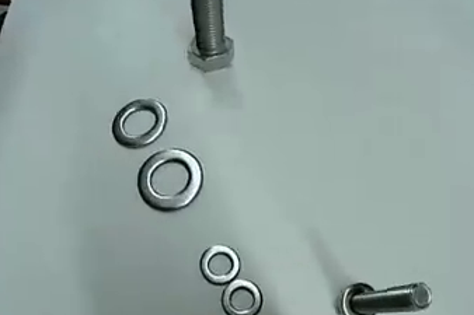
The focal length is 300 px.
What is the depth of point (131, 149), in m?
0.167
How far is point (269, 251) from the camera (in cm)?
14.2
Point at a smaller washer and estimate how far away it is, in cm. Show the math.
Location: (218, 251)
Endpoints: (220, 245), (220, 284)
Size in pixels = 284 − 245 = 39 px
Physical size ≈ 1.9 cm
Distance from the camera = focal length × physical size ÷ size in pixels = 300 × 1.9 ÷ 39 = 14.6 cm
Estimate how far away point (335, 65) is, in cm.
18.5
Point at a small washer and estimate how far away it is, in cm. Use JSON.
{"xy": [149, 105], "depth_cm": 17.7}
